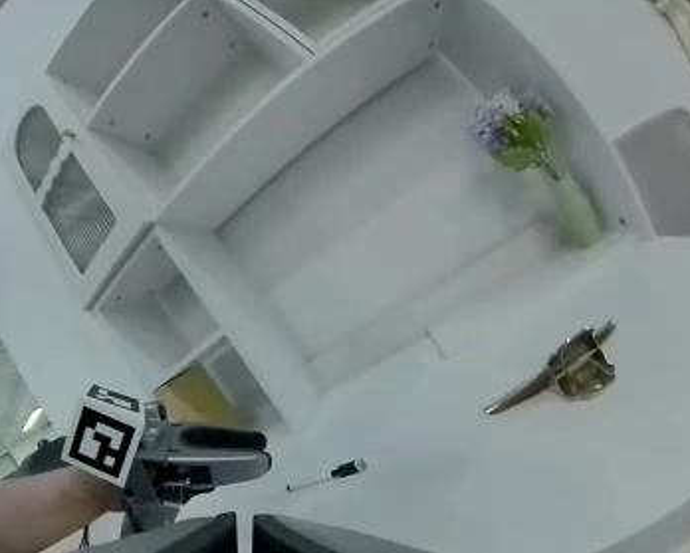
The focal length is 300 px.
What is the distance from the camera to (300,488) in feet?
1.093

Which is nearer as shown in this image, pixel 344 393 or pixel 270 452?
pixel 270 452

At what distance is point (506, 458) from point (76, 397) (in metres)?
1.526

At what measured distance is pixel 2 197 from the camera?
88.9 cm

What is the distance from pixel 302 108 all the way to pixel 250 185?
0.219m

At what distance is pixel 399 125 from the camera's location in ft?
2.361

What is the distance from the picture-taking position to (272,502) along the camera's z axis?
0.324 metres

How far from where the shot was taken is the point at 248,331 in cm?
57.4

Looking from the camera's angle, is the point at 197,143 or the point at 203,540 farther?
the point at 197,143

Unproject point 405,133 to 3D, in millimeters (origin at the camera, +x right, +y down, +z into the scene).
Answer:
(147, -326, 720)

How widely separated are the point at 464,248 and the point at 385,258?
0.179m

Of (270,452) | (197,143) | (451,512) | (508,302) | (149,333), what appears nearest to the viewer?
(451,512)

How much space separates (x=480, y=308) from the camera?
0.640 metres

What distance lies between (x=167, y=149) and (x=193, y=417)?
74.8 cm

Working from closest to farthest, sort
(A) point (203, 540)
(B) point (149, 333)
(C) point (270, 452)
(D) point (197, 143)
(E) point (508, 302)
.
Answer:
(A) point (203, 540) → (C) point (270, 452) → (E) point (508, 302) → (B) point (149, 333) → (D) point (197, 143)

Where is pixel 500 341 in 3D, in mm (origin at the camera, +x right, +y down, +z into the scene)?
(239, 86, 456)

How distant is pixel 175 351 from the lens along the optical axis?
71.4 centimetres

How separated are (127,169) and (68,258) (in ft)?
0.875

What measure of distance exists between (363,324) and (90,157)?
2.440ft

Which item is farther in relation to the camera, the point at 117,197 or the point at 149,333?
the point at 149,333

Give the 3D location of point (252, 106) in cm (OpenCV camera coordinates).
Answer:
(-20.6, -45.2, 74.7)

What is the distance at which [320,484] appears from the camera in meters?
0.324

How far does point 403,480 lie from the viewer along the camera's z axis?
267 millimetres
